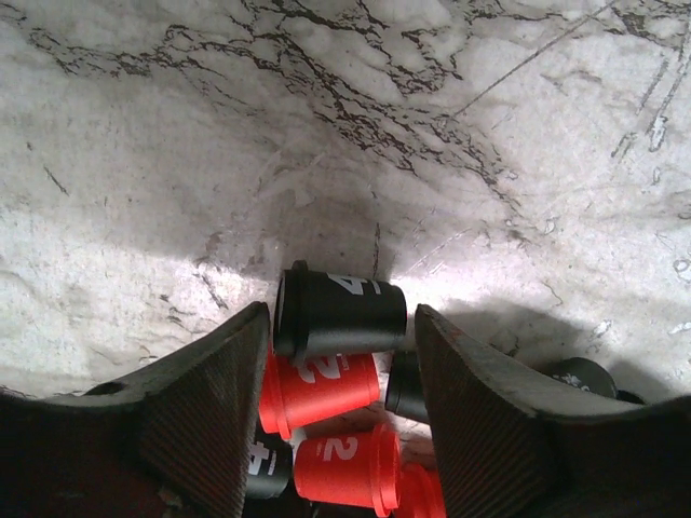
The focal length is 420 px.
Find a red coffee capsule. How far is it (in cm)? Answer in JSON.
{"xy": [347, 469], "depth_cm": 17.2}
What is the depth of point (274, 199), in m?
0.148
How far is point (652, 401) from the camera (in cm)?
19.2
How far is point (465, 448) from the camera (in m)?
0.089
